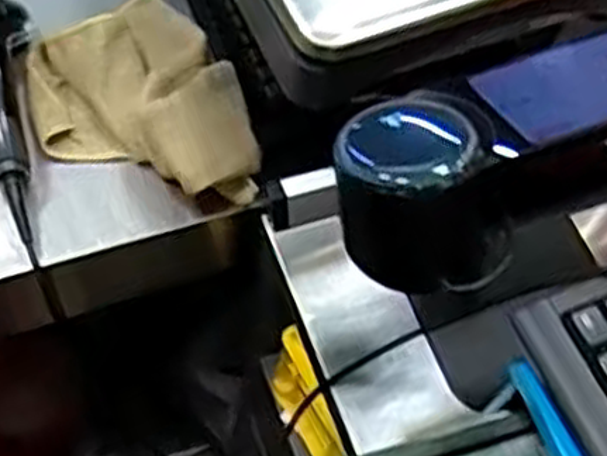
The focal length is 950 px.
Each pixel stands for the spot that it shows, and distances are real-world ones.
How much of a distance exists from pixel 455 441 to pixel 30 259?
1.007 feet

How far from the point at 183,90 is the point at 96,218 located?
10.9 cm

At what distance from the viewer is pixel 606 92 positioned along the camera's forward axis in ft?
1.620

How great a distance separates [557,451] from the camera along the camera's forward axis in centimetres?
47.3

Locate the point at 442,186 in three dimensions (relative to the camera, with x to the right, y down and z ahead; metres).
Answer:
(0.067, -0.020, 0.464)

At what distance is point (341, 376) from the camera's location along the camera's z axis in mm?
568

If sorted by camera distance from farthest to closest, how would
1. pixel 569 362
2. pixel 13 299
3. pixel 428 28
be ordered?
pixel 13 299 → pixel 428 28 → pixel 569 362

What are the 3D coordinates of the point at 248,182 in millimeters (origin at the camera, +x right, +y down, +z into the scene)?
(-39, -32, 666)

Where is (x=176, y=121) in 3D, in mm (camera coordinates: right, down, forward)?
(-86, -72, 639)

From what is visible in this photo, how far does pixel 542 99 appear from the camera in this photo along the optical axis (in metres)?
0.492

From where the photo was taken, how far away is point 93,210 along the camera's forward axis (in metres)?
0.662

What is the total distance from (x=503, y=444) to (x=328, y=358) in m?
0.119

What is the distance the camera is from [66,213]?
659mm

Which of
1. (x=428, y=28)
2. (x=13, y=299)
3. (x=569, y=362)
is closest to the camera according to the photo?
(x=569, y=362)

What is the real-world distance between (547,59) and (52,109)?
1.179 ft

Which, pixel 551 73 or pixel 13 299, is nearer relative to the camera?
pixel 551 73

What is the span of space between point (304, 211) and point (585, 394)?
22.4cm

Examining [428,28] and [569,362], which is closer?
[569,362]

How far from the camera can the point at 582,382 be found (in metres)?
0.466

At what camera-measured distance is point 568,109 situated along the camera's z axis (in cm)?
48.7

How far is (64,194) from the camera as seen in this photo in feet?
2.189

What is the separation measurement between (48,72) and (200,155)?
0.531 ft

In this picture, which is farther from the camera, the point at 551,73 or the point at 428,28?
the point at 428,28
